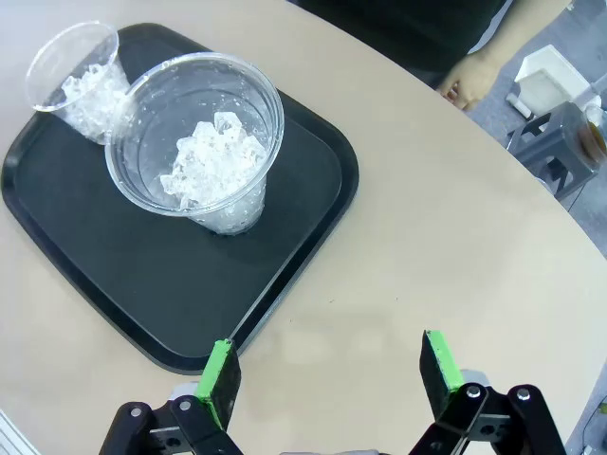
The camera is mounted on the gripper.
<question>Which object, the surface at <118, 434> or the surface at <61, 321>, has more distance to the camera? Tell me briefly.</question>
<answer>The surface at <61, 321>, by depth.</answer>
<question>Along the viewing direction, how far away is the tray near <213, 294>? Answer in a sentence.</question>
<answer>I'd say 28.6 centimeters.</answer>
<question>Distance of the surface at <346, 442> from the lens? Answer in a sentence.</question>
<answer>I'd estimate 25.9 centimeters.</answer>
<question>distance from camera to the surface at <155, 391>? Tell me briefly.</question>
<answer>Close to 27.1 centimeters.</answer>
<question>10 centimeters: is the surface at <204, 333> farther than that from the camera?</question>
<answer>yes</answer>
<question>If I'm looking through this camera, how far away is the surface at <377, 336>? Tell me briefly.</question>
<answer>Looks like 27.7 centimeters.</answer>
